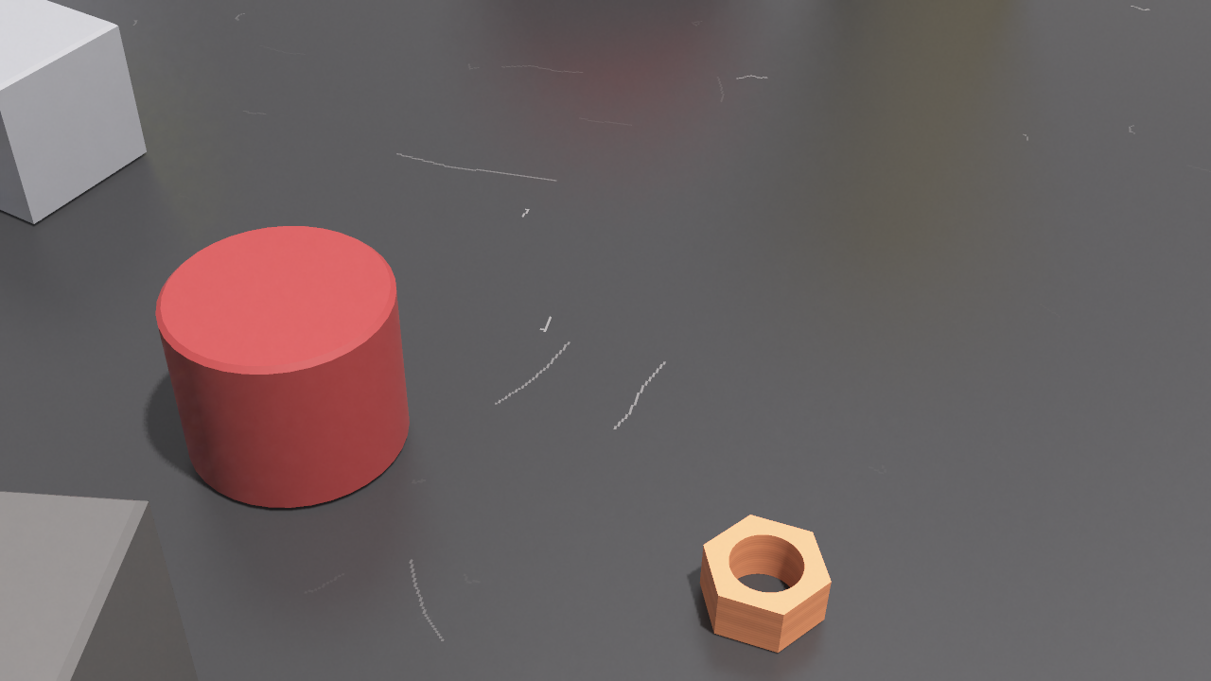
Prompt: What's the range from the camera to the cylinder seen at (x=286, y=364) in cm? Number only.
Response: 19.7

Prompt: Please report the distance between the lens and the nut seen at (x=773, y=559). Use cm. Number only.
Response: 20.4

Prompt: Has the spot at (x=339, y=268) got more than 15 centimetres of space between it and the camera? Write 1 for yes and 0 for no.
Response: 1

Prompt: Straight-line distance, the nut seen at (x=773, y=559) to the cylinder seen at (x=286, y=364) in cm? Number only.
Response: 7.5

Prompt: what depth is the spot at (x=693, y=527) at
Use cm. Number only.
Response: 21.4

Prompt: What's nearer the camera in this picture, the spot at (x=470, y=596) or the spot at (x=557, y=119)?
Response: spot at (x=470, y=596)

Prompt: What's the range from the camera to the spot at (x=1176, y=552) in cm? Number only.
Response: 21.2

